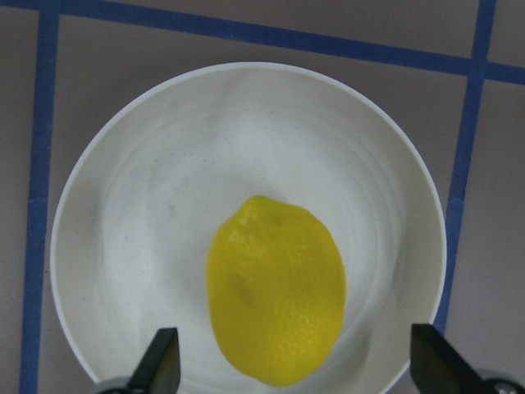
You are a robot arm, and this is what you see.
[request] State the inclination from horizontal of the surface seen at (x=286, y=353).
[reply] 15 deg.
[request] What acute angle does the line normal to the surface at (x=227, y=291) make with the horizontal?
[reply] 43 deg.
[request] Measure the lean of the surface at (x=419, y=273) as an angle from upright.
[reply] 37 deg.
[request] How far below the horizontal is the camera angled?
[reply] 82 deg.
